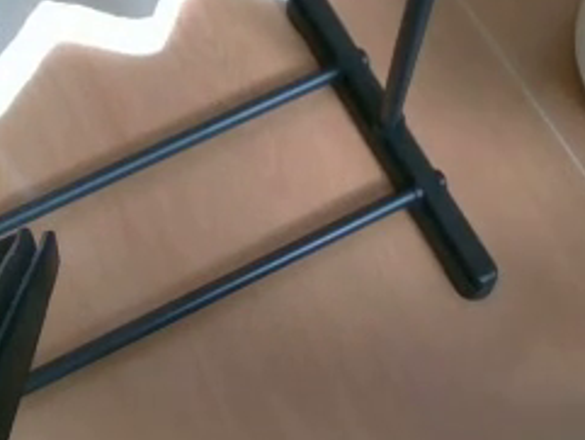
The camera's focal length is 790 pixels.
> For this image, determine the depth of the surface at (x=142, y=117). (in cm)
Roughly 88.4 centimetres from the viewpoint.
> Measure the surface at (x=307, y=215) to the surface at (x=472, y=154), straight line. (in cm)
19.3 centimetres or so.
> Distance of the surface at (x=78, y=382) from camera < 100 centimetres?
yes
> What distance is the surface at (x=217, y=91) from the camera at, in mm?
It's about 900 millimetres away.
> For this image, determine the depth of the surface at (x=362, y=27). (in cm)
The camera is 93.3 centimetres from the surface at (x=362, y=27).
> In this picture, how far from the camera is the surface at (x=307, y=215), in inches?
I'd say 33.1 inches.
